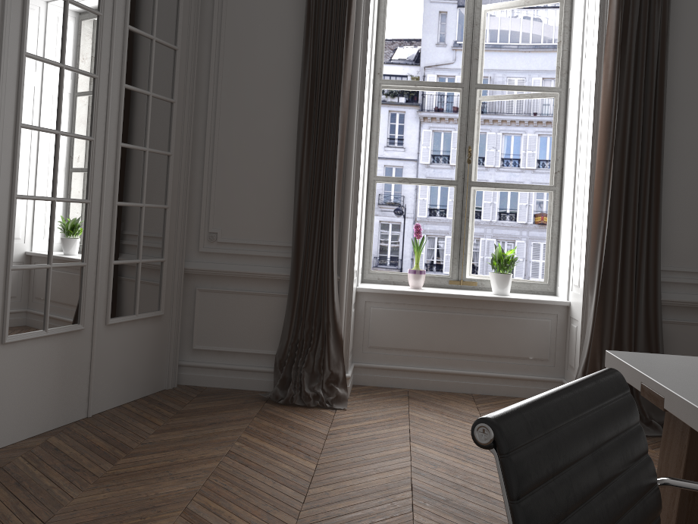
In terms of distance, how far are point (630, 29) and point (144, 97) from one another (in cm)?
300

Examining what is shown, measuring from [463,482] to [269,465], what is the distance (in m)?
0.89

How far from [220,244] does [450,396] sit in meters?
1.87

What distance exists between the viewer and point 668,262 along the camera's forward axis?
168 inches

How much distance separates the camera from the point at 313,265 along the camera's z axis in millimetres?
4349

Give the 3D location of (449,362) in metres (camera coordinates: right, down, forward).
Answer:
(0.70, 0.70, 4.76)

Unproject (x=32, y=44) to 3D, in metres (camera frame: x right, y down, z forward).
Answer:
(-1.49, -1.03, 3.11)

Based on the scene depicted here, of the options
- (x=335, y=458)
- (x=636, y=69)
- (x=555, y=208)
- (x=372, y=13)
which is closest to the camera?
(x=335, y=458)

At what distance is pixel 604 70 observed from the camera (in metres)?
4.12

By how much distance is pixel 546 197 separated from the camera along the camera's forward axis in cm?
767

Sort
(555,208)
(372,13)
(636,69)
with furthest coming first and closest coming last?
(555,208) > (372,13) > (636,69)

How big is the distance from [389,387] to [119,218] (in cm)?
218

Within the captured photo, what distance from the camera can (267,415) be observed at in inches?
155

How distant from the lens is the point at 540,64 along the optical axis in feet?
25.0

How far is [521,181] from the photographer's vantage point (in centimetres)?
774

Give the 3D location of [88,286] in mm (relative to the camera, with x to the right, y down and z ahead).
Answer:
(-1400, 128, 3628)

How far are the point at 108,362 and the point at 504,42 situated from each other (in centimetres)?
588

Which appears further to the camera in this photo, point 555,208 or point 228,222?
point 555,208

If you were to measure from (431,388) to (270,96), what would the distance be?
7.54ft

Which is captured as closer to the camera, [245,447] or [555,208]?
[245,447]

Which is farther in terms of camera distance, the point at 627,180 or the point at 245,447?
the point at 627,180

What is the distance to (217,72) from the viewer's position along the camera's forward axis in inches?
174

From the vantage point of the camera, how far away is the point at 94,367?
12.2ft
